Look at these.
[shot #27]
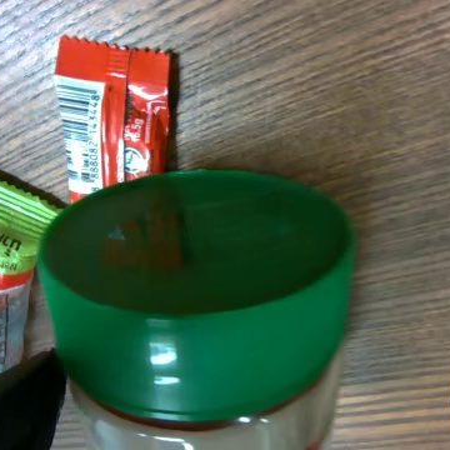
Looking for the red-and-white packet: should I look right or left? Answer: left
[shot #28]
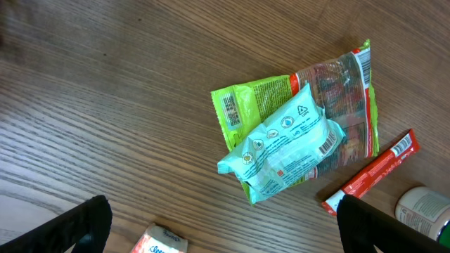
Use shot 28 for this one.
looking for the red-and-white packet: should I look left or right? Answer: right
